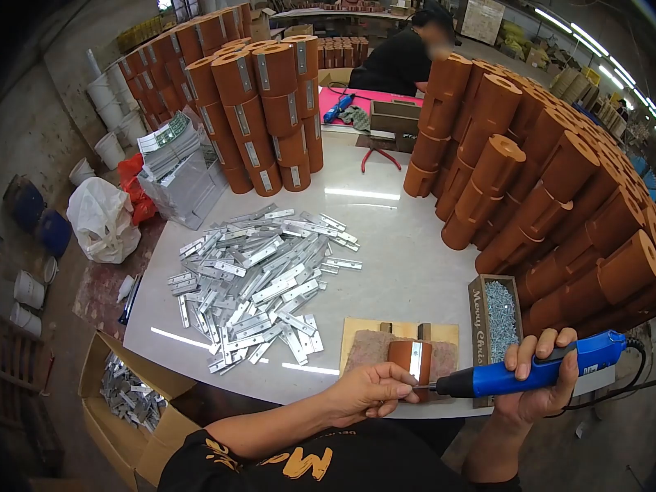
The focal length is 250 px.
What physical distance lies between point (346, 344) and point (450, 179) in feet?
1.430

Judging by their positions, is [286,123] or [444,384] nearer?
[444,384]

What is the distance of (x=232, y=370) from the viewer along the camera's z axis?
451 mm

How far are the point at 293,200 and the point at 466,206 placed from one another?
1.428 ft

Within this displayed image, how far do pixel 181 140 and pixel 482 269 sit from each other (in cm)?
76.4

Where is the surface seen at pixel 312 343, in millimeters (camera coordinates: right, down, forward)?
(-32, 189, 472)

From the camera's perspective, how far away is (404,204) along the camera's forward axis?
25.92 inches

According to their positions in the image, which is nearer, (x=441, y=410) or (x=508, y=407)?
(x=508, y=407)

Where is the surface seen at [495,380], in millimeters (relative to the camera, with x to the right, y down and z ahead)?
(173, 138, 192)

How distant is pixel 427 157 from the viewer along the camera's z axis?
1.784 ft

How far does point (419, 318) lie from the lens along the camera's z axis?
496 millimetres

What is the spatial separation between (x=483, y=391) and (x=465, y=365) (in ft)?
0.880

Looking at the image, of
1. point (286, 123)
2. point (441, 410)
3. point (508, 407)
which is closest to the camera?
point (508, 407)

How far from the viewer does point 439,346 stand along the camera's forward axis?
17.10 inches

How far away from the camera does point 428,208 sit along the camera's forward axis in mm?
648

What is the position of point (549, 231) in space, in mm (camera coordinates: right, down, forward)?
(418, -37, 346)

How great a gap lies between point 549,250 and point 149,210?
103.7cm

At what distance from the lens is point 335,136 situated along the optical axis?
0.850 metres

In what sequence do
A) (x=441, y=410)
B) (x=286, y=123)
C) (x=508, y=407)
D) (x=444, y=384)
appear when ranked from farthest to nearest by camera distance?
(x=286, y=123) → (x=441, y=410) → (x=444, y=384) → (x=508, y=407)

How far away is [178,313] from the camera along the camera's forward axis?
0.519m

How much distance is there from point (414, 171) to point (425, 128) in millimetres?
133

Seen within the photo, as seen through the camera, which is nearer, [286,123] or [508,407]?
[508,407]

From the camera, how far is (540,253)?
1.309 ft
